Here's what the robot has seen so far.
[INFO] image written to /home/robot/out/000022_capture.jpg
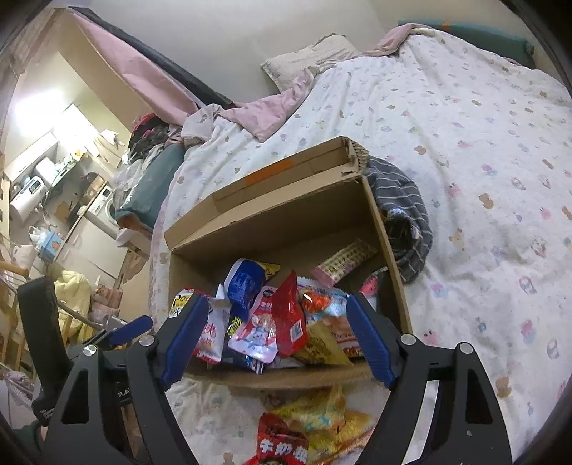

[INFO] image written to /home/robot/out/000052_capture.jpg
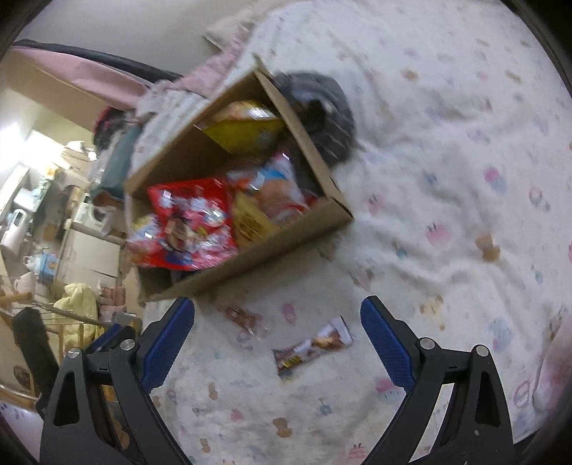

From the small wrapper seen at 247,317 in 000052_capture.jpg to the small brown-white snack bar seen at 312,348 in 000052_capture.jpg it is 4 inches.
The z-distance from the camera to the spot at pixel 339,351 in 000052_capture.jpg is 7 inches.
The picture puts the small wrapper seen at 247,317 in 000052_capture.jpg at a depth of 10 inches.
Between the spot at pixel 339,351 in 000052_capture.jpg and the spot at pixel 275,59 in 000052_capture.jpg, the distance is 24 inches.
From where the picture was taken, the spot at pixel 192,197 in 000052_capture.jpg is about 10 inches away.
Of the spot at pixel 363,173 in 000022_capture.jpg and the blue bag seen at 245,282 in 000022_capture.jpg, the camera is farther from the blue bag seen at 245,282 in 000022_capture.jpg.
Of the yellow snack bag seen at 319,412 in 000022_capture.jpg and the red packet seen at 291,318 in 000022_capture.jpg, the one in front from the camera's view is the yellow snack bag.
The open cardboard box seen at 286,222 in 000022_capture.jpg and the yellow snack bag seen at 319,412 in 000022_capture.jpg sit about 8 inches from each other.
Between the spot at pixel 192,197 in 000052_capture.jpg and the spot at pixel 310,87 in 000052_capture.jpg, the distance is 9 inches.
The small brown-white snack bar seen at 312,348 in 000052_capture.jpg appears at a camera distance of 7 inches.
